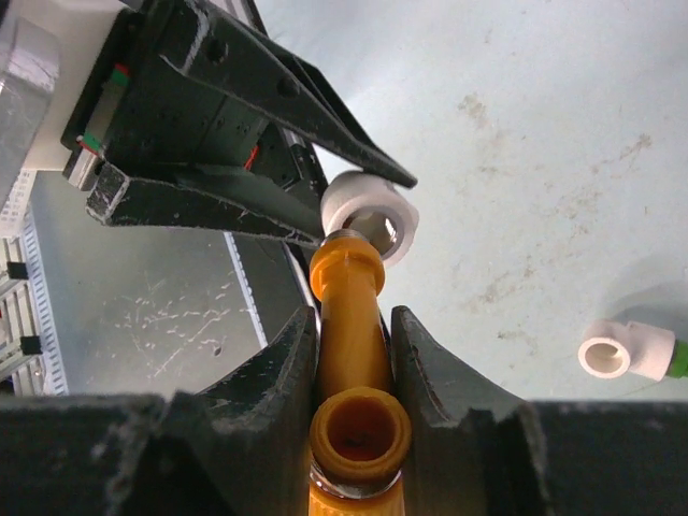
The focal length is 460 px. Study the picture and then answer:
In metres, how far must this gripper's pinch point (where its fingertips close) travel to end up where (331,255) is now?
0.024

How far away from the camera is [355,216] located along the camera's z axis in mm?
190

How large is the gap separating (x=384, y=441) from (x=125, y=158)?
0.415ft

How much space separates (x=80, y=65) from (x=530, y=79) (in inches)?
14.90

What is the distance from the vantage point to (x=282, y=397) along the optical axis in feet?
0.261

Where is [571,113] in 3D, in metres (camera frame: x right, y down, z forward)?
(0.196, -0.124, 0.390)

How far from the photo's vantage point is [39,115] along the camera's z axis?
0.102 metres

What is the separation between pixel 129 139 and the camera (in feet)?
0.519

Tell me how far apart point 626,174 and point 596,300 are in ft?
0.345

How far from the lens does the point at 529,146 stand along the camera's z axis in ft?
1.325

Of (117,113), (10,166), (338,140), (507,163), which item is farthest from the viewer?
(507,163)

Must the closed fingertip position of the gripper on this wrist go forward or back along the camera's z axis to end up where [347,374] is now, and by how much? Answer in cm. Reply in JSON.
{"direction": "back", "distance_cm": 3.6}

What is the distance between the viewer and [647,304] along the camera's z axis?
1.152 ft

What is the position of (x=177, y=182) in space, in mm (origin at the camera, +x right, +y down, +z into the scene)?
(-60, -28, 171)

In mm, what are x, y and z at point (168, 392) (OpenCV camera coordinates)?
(-213, 164, 567)

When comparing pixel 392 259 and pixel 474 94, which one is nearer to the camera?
pixel 392 259

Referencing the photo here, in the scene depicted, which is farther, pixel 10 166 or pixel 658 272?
pixel 658 272

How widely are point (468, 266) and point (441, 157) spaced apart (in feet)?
0.353

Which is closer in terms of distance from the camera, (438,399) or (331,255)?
(438,399)

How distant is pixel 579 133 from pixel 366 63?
0.746ft

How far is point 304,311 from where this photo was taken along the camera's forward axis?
0.137 m

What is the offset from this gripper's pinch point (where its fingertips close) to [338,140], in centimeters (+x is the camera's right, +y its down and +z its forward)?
(-0.6, -6.6, 4.0)

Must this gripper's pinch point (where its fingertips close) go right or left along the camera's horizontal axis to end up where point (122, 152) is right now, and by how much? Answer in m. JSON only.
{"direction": "left", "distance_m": 0.079}

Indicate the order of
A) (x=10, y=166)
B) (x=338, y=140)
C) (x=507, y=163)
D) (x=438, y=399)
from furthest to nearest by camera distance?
(x=507, y=163) > (x=338, y=140) > (x=10, y=166) > (x=438, y=399)

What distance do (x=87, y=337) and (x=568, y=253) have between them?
617 mm

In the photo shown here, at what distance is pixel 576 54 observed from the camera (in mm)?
392

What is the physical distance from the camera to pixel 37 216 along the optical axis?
2.404 feet
